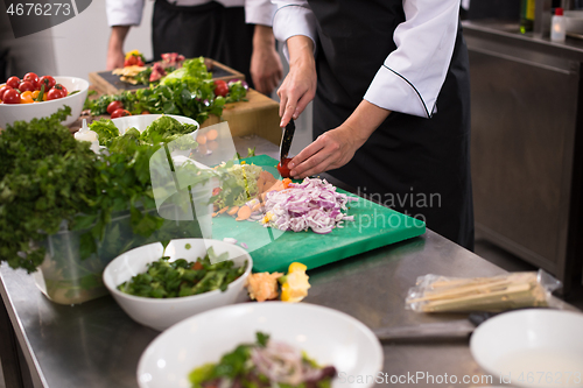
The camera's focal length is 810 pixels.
1. So how far away from us is the white bowl at (177, 304) in this picture?
About 1.07 m from the camera.
2. What is the depth value of the sliced red onion at (307, 206)?
Around 1.37 m.
3. So how far away from us is the plastic container at (114, 244) in this picture?
Maybe 1.17 m.
4. What's the depth to the knife at (287, 140)?
1.62 m from the camera.
5. I'd like the distance from the camera to the surface at (293, 240).
Depth: 1.32 m.
